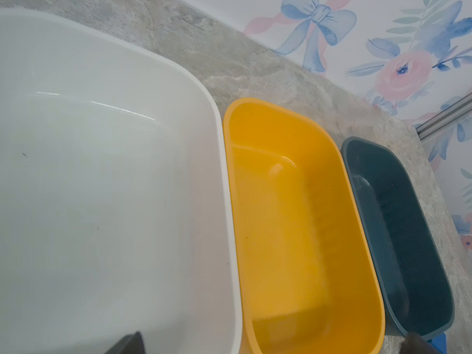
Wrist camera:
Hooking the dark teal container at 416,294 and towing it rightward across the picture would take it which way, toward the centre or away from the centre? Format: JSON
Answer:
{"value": "away from the centre"}
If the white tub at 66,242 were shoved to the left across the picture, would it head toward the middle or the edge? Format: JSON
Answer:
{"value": "the edge"}
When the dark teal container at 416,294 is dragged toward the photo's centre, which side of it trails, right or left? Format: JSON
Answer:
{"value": "right"}
